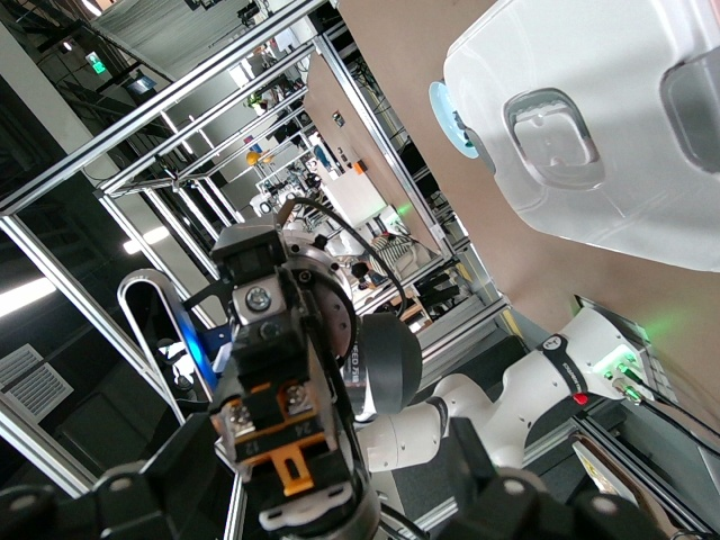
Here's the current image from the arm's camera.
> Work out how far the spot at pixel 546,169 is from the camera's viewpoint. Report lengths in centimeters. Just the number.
41.3
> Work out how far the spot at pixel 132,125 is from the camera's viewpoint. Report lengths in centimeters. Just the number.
124.6
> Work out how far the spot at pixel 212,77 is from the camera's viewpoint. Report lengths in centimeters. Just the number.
127.5
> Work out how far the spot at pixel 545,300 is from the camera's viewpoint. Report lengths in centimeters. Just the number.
118.2
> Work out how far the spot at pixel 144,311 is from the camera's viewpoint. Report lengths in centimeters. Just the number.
24.9
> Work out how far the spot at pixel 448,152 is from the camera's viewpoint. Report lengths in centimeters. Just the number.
115.6
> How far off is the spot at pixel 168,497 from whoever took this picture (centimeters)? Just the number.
11.6
